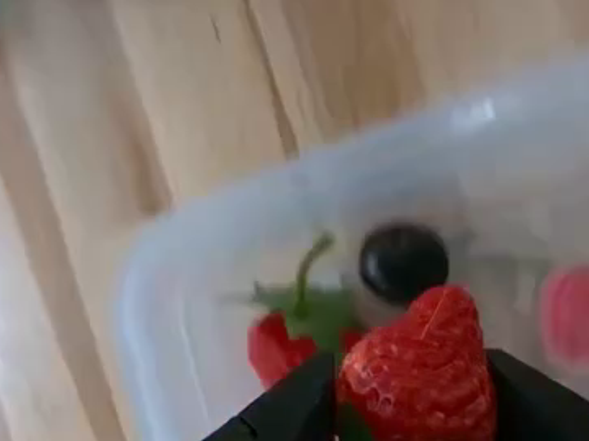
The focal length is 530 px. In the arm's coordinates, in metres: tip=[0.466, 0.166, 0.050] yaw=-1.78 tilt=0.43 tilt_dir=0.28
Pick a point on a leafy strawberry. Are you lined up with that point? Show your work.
Leafy strawberry: at (278, 340)
Going straight down, the gripper lands at: (417, 378)
Gap right in the picture ≈ -0.046 m
Gap up in the picture ≈ 0.005 m
Picture right, in the arm's axes = (cos(yaw), sin(yaw)) = (cos(-1.78), sin(-1.78)) = (-0.208, -0.978)
Picture up, in the arm's axes = (-sin(yaw), cos(yaw)) = (0.978, -0.208)
Move = gap right · picture right + gap up · picture up = -0.046 · (-0.208, -0.978) + 0.005 · (0.978, -0.208) = (0.014, 0.044) m
Target = tip + move = (0.466, 0.166) + (0.014, 0.044) = (0.480, 0.210) m
Length of the move = √(0.014² + 0.044²) = 0.046 m
Lined up (within 0.02 m)? 0.046 ≥ 0.02, so no
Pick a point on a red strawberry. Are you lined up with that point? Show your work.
Red strawberry: at (413, 371)
Going straight down, the gripper lands at: (417, 378)
Gap right in the picture ≈ 0.002 m
Gap up in the picture ≈ 0.004 m
Picture right, in the arm's axes = (cos(yaw), sin(yaw)) = (cos(-1.78), sin(-1.78)) = (-0.208, -0.978)
Picture up, in the arm's axes = (-sin(yaw), cos(yaw)) = (0.978, -0.208)
Move = gap right · picture right + gap up · picture up = 0.002 · (-0.208, -0.978) + 0.004 · (0.978, -0.208) = (0.003, -0.003) m
Target = tip + move = (0.466, 0.166) + (0.003, -0.003) = (0.469, 0.163) m
Length of the move = √(0.003² + (-0.003)²) = 0.004 m
Lined up (within 0.02 m)? 0.004 < 0.02, so yes
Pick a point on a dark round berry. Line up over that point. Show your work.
Dark round berry: at (403, 260)
Going straight down, the gripper lands at: (417, 378)
Gap right in the picture ≈ -0.010 m
Gap up in the picture ≈ 0.028 m
Picture right, in the arm's axes = (cos(yaw), sin(yaw)) = (cos(-1.78), sin(-1.78)) = (-0.208, -0.978)
Picture up, in the arm's axes = (-sin(yaw), cos(yaw)) = (0.978, -0.208)
Move = gap right · picture right + gap up · picture up = -0.010 · (-0.208, -0.978) + 0.028 · (0.978, -0.208) = (0.029, 0.004) m
Target = tip + move = (0.466, 0.166) + (0.029, 0.004) = (0.495, 0.170) m
Length of the move = √(0.029² + 0.004²) = 0.029 m
Lined up already (within 0.02 m)? 0.029 ≥ 0.02, so no
